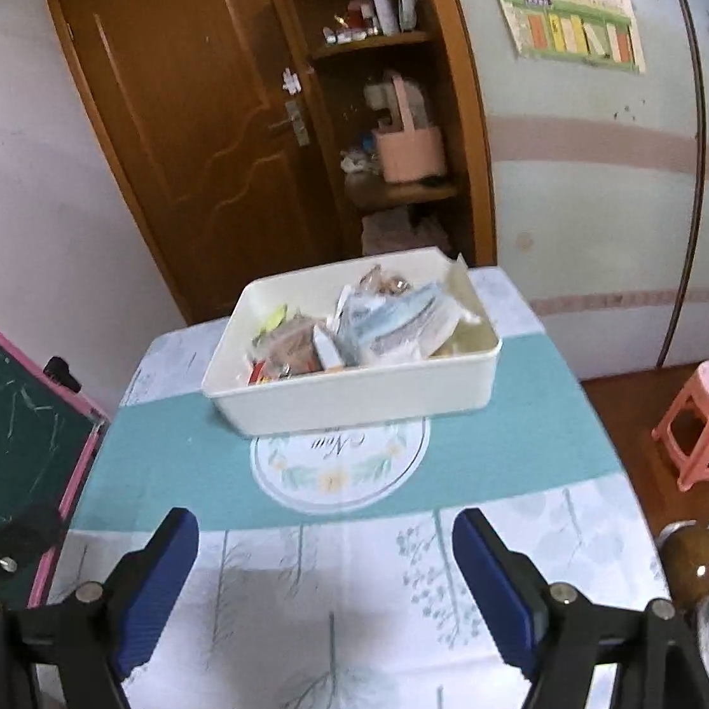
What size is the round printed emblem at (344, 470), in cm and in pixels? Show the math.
True size: about 17.6 cm
Edge pixels: (255, 481), (421, 462)
Size in pixels = sqrt((421 - 255)^2 + (481 - 462)^2) = 167 px
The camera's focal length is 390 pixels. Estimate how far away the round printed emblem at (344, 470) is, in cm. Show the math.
Distance = focal length * true size / size in pixels = 390 * 17.6 / 167 = 41.1 cm
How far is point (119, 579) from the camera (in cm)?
8.1
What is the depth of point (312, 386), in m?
0.379
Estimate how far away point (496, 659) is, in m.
0.229
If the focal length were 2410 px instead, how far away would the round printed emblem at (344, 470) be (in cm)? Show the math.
Distance = focal length * true size / size in pixels = 2410 * 17.6 / 167 = 254.0 cm
